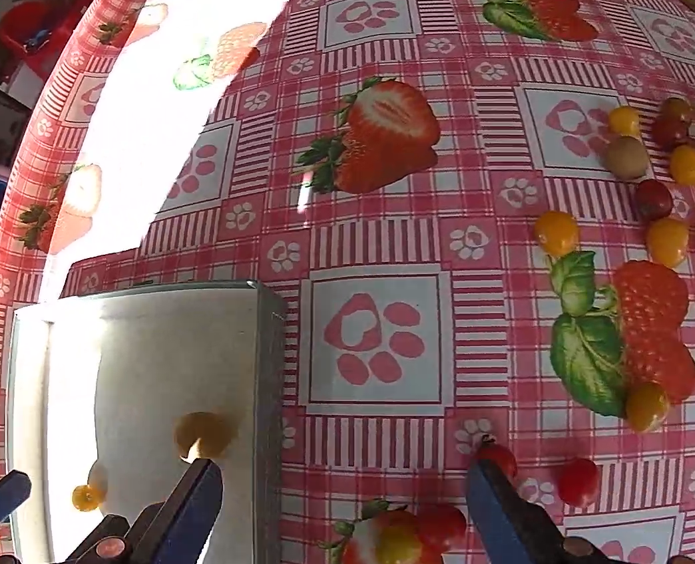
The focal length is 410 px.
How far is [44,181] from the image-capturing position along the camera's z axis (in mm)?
280

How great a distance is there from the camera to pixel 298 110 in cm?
25.1

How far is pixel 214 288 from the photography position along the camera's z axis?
7.52 inches

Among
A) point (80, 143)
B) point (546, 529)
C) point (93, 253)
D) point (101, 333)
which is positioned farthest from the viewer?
point (80, 143)

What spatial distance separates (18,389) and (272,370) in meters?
0.205

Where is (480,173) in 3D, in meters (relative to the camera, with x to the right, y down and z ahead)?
(0.070, -0.060, 0.206)

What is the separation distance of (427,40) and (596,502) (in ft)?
0.957

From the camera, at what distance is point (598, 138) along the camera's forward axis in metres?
0.196

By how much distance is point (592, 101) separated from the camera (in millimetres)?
204

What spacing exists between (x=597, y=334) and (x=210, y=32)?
1.252ft

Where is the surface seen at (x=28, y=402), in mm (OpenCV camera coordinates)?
(-235, 76, 225)

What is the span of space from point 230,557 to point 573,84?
1.128 ft

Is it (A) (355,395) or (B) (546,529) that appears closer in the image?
(B) (546,529)

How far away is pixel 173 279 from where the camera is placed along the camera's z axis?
0.773 ft

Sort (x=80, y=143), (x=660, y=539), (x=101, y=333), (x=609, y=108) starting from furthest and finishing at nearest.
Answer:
(x=80, y=143)
(x=101, y=333)
(x=609, y=108)
(x=660, y=539)

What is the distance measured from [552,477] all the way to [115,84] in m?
0.461

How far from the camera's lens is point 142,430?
0.208m

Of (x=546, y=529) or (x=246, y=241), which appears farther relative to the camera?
(x=246, y=241)

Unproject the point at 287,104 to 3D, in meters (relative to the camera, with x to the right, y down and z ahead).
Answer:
(-0.039, -0.120, 0.255)

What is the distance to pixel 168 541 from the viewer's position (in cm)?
6.8

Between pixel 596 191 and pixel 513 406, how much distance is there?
12.3cm

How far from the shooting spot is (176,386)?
211mm

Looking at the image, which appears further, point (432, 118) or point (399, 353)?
point (432, 118)
